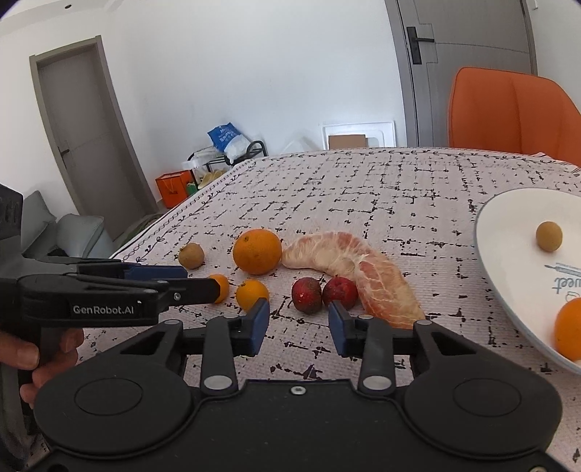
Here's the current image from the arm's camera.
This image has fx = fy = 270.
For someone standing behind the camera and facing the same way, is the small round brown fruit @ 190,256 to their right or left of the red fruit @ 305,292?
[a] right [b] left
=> b
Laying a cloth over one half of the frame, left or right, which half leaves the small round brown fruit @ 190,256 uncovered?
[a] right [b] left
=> a
